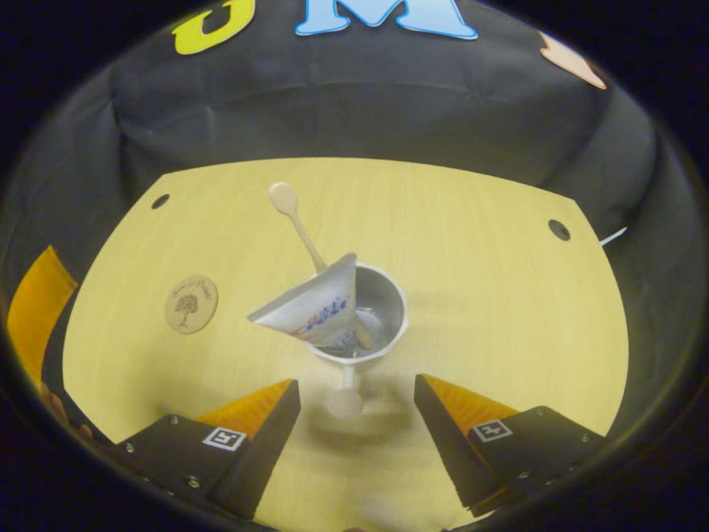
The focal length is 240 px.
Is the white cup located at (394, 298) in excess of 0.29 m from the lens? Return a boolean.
false
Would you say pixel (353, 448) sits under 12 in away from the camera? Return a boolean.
true
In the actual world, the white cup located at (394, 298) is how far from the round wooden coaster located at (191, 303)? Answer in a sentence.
The direct distance between the white cup located at (394, 298) and the round wooden coaster located at (191, 303) works out to 27 cm.
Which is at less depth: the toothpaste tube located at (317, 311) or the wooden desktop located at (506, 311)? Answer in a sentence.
Of the two, the toothpaste tube located at (317, 311) and the wooden desktop located at (506, 311), the one nearest the camera is the toothpaste tube.
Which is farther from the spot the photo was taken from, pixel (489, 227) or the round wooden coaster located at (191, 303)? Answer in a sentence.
Between pixel (489, 227) and the round wooden coaster located at (191, 303), the more distant from the lens is pixel (489, 227).
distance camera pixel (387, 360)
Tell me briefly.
Looking through the camera, pixel (387, 360) is about 22 cm away.
